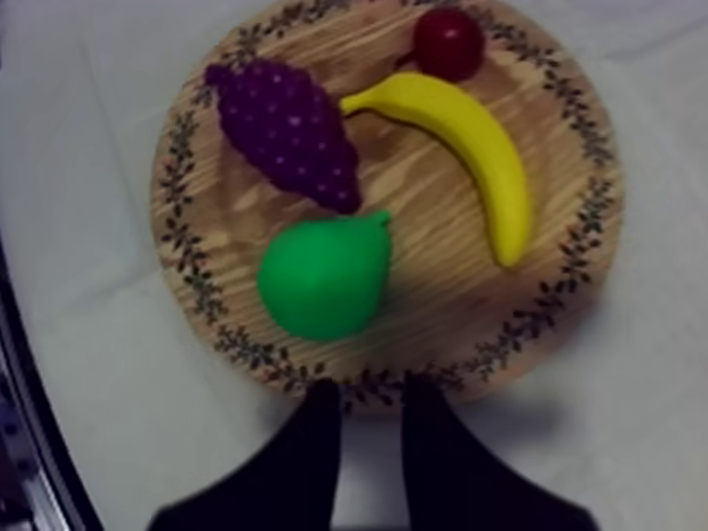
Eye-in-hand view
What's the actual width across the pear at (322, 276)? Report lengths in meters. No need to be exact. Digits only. 0.07
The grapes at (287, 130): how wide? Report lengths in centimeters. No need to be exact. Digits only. 6
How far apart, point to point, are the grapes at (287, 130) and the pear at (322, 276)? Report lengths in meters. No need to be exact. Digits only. 0.09
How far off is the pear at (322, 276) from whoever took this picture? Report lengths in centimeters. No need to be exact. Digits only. 27
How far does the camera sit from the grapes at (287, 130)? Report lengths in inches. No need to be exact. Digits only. 12
